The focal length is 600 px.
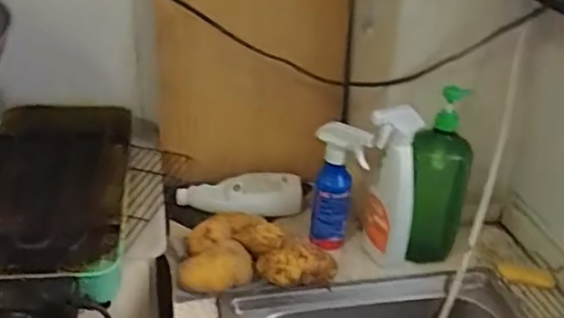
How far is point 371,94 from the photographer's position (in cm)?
95.7

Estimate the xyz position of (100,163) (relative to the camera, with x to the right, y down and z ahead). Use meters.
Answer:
(-0.309, 0.008, 1.025)

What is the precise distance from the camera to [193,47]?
1.03m

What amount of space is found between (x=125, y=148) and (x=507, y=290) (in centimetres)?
66.7

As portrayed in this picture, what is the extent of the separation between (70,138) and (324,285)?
0.51 m

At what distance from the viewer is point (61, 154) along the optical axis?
1.03 metres

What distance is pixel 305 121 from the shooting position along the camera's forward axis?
108.5cm

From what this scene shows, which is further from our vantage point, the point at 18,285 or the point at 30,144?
the point at 30,144

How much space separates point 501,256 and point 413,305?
7.83 inches

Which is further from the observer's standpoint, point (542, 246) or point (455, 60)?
point (542, 246)

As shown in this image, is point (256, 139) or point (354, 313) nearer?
point (354, 313)

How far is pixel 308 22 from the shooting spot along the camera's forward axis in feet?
3.88

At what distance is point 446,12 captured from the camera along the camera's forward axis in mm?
1044

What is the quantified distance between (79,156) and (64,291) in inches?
14.38

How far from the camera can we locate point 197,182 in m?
1.07

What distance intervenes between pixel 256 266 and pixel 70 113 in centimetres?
46.0

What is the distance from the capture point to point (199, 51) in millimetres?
1033

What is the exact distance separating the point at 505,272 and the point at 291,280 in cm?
35.2

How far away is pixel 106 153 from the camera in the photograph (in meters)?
1.04

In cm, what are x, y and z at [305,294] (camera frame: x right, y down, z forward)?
(3.4, 20.0, 89.2)

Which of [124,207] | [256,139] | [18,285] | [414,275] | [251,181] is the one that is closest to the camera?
[18,285]

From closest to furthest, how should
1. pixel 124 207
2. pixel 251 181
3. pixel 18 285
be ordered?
pixel 18 285 → pixel 124 207 → pixel 251 181

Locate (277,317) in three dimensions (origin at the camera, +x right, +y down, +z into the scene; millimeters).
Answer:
(-6, 229, 871)
